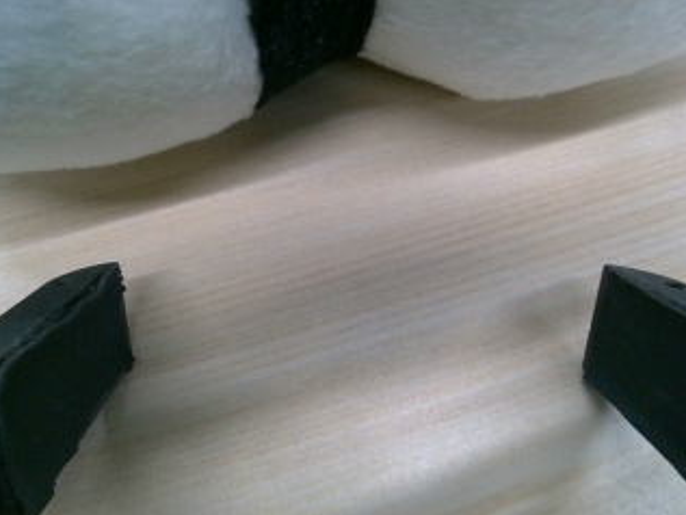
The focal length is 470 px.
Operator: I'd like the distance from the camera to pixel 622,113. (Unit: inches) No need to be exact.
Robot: Maybe 5 in.
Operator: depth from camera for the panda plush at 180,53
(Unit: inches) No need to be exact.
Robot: It's about 3 in away.
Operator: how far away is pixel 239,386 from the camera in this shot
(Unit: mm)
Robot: Somewhere near 100 mm.
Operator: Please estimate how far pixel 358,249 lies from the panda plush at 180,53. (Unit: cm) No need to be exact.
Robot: Around 6 cm.
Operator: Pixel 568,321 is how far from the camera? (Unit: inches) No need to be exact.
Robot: Around 4 in.
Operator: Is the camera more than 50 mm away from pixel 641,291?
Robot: yes
